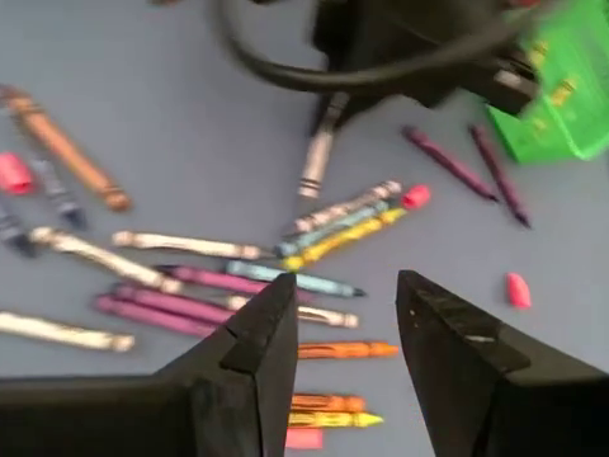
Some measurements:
Check: the spot at pixel [13, 290] nearer than 0.3 m to camera? Return a boolean.
Answer:
True
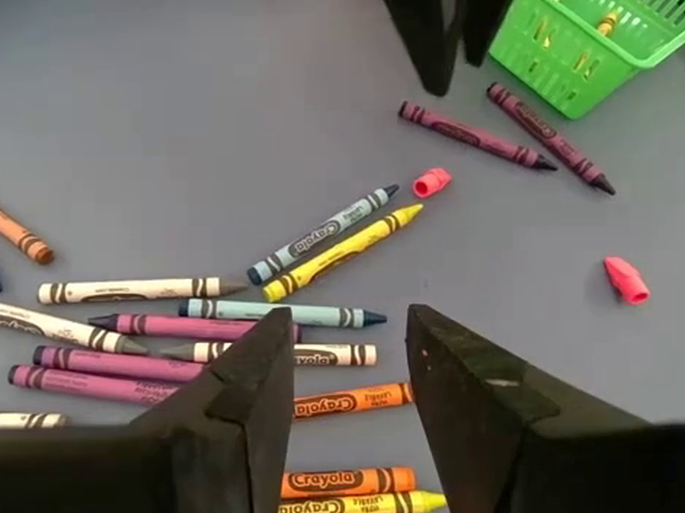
Check: the spot at pixel [585, 58] nearer than 0.6 m to camera? Return a boolean.
Answer:
True
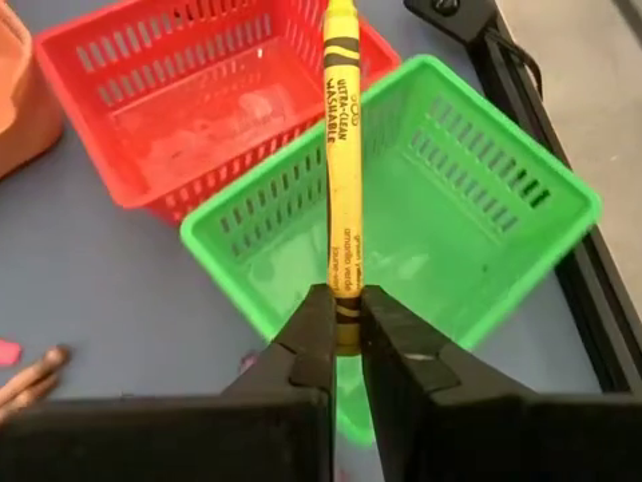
Check: the spot at pixel [637, 228] nearer than 0.8 m to camera? Return a boolean.
Answer:
False
